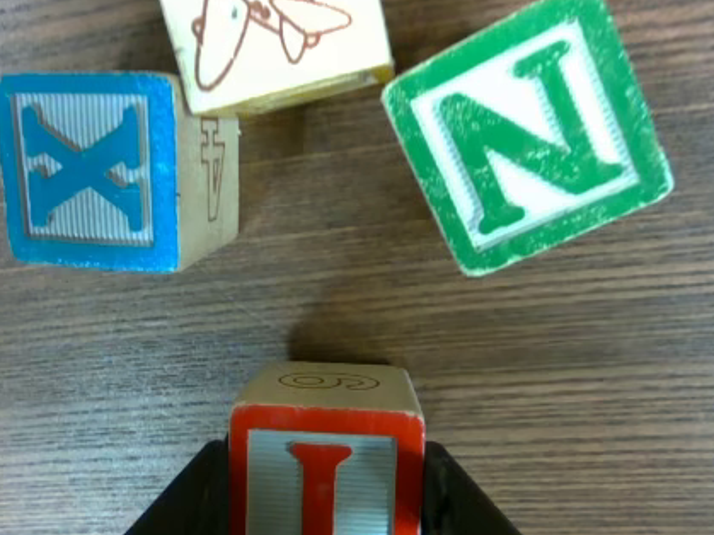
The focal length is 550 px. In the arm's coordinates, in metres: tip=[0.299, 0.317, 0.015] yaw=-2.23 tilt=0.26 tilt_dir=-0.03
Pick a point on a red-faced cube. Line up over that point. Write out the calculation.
Red-faced cube: at (328, 426)
Spot straight below the gripper: (324, 468)
Offset right in the picture ≈ 0.002 m
Offset up in the picture ≈ 0.013 m
Picture right, in the arm's axes = (cos(yaw), sin(yaw)) = (cos(-2.23), sin(-2.23)) = (-0.612, -0.790)
Picture up, in the arm's axes = (-sin(yaw), cos(yaw)) = (0.790, -0.612)
Move = offset right * picture right + offset up * picture up = 0.002 * (-0.612, -0.790) + 0.013 * (0.790, -0.612) = (0.009, -0.010) m
Goal = tip + move = (0.299, 0.317) + (0.009, -0.010) = (0.308, 0.307) m
Distance to move = sqrt(0.009^2 + (-0.010)^2) = 0.013 m
Lined up to begin with (within 0.02 m)? 0.013 < 0.02, so yes
